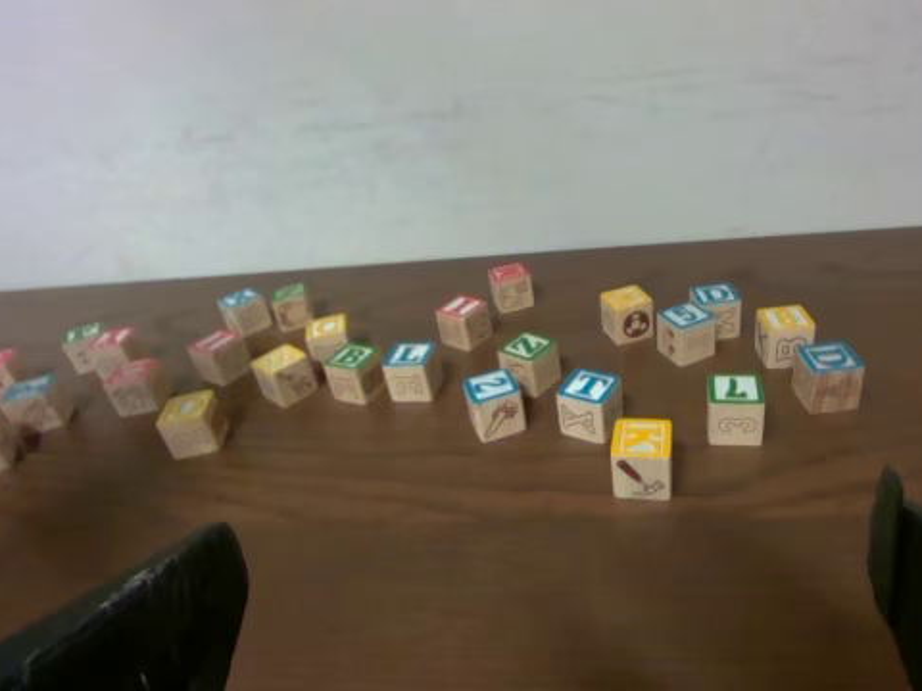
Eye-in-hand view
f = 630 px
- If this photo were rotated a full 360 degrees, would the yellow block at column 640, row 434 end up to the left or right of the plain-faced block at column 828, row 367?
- Left.
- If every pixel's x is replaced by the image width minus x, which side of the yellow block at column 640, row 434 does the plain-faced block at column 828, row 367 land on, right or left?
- Left.
